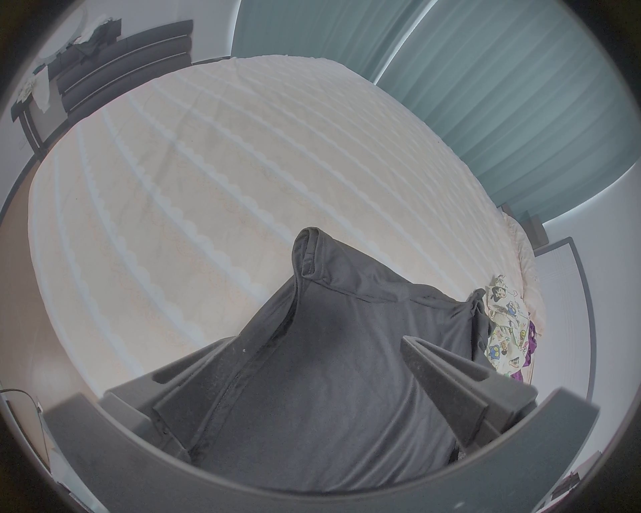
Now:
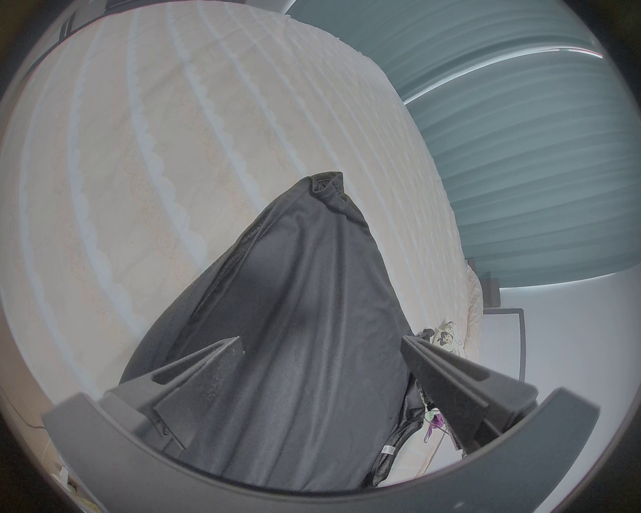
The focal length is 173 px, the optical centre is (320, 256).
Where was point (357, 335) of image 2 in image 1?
[400, 312]
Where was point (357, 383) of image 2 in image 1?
hidden
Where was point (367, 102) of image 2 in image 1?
[337, 102]
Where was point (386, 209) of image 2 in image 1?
[391, 190]
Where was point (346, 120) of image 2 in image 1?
[324, 128]
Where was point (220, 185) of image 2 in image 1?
[243, 225]
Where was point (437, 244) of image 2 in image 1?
[458, 203]
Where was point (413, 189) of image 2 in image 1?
[413, 161]
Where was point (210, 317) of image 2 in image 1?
[266, 325]
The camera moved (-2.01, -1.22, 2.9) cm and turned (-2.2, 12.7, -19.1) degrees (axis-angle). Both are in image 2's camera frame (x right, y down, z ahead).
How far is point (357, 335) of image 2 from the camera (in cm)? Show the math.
In image 1: (400, 312)
Lens distortion: too large to triangulate
Depth ~ 23.5 cm
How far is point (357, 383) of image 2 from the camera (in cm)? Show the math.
In image 1: hidden, so can't triangulate
Depth ~ 22.2 cm
